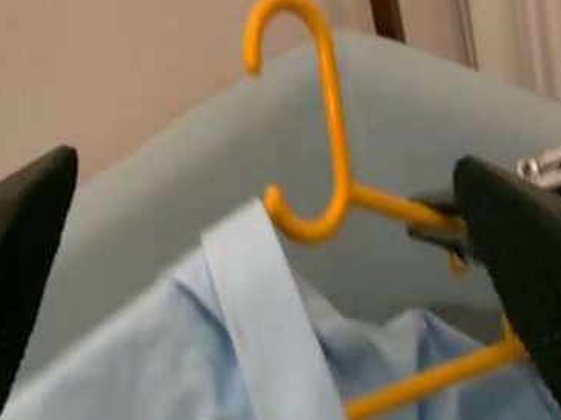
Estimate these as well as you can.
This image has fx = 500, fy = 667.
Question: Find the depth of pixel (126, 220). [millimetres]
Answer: 632 millimetres, roughly.

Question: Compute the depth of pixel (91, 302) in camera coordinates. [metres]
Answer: The depth is 0.592 metres.

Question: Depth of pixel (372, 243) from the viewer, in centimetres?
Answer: About 86.4 centimetres.

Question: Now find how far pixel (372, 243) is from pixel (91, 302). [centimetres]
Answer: They're about 47.3 centimetres apart.

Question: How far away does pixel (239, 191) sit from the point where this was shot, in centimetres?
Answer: Pixel (239, 191) sits about 73.2 centimetres away.

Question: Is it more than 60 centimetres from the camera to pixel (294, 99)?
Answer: yes

